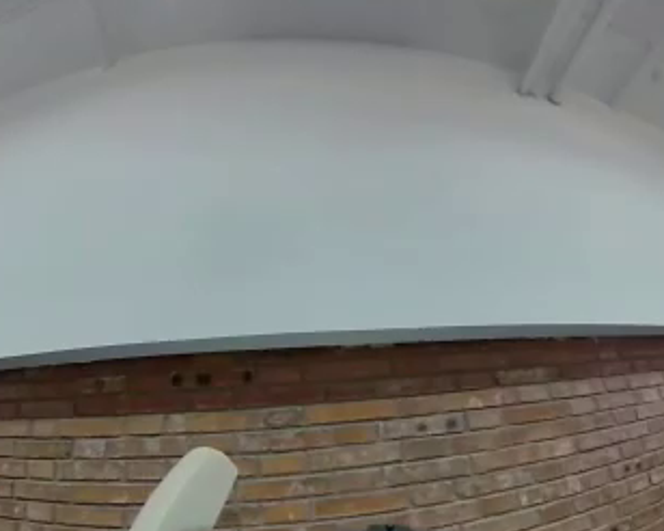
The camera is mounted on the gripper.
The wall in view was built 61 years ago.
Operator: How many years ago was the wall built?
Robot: The wall was built 61 years ago.
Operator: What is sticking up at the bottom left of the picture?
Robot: A pale piece with a rounded end
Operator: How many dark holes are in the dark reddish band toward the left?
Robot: Three
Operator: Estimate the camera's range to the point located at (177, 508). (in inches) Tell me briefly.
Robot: Depth: 5.8 in.
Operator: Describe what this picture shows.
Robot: A brick wall with a large, smooth white surface above it, and a pale rounded piece poking up from the bottom edge.
